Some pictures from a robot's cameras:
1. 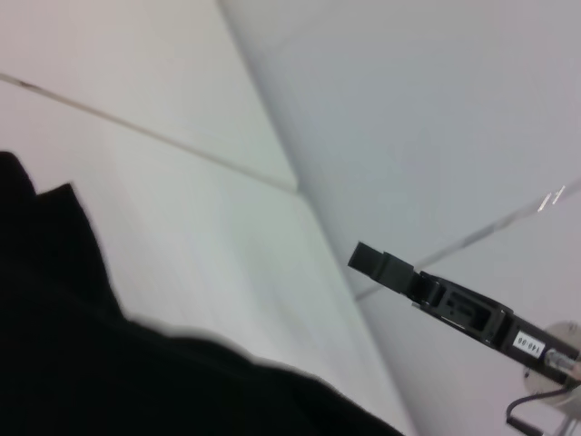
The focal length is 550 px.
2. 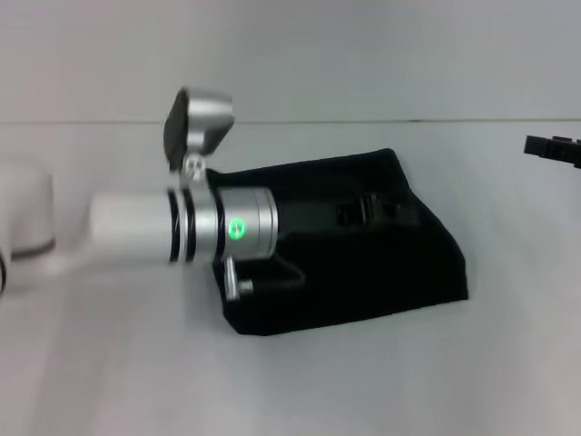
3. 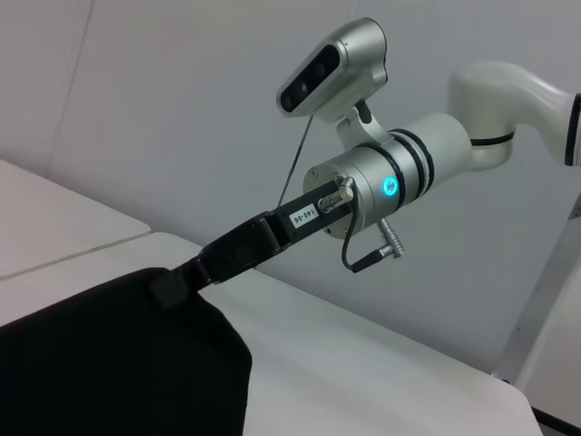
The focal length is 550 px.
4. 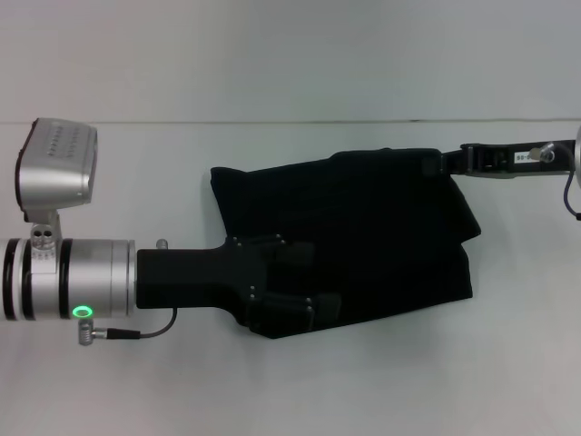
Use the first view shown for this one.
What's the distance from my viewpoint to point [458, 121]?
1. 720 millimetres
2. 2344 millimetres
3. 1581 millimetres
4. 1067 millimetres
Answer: 1
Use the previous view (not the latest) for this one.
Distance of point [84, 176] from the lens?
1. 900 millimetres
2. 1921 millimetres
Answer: 1
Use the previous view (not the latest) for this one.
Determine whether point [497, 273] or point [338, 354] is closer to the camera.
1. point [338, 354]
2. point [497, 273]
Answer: 1
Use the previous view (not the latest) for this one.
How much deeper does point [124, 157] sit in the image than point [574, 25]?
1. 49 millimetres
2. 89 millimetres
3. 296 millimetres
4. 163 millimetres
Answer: 4
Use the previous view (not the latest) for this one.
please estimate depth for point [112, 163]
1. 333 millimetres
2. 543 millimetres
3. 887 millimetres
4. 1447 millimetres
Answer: 3
